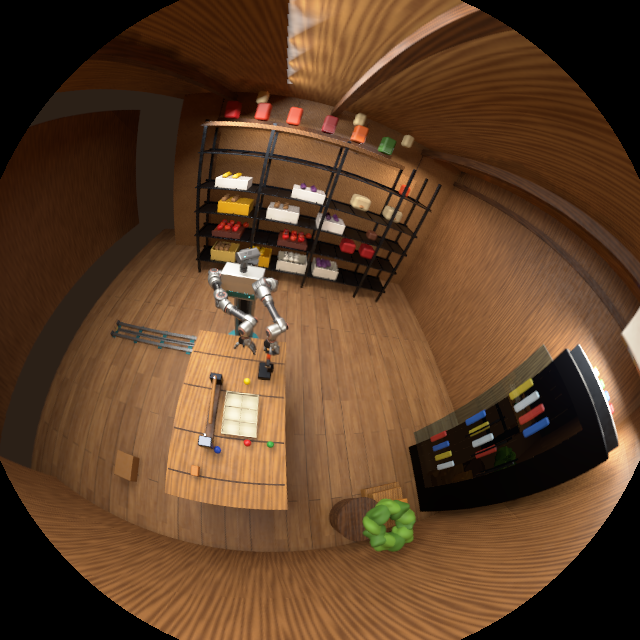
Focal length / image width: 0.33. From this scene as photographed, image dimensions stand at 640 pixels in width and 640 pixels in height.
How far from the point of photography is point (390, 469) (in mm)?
1998

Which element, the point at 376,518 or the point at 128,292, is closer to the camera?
the point at 376,518

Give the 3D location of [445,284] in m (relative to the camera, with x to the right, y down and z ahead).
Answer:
(2.422, -0.685, 3.529)

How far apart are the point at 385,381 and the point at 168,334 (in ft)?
10.339

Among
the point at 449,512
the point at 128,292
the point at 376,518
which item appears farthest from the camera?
the point at 128,292

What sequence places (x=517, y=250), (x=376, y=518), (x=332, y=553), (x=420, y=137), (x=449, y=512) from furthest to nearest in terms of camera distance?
(x=420, y=137)
(x=517, y=250)
(x=449, y=512)
(x=332, y=553)
(x=376, y=518)

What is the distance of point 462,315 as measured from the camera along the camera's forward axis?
10.027 ft

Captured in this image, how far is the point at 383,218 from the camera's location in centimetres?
332.6

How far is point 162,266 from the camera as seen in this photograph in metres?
3.178

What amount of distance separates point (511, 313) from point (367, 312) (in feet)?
8.393

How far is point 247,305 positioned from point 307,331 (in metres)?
1.272

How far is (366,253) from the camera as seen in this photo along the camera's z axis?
11.469ft

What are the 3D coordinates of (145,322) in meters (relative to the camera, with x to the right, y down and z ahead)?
(-2.549, 0.037, 2.336)

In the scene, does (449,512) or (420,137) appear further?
(420,137)

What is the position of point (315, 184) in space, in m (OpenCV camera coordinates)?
(-0.080, -2.410, 3.212)

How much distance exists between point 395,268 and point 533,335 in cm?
262.5

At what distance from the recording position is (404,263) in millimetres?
4650

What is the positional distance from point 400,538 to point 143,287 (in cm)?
460.2

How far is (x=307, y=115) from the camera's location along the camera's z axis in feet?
7.491

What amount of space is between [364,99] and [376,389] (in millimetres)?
3865

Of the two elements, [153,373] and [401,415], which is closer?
[153,373]

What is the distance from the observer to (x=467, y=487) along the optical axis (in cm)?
121.6

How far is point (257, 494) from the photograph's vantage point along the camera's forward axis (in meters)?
0.955
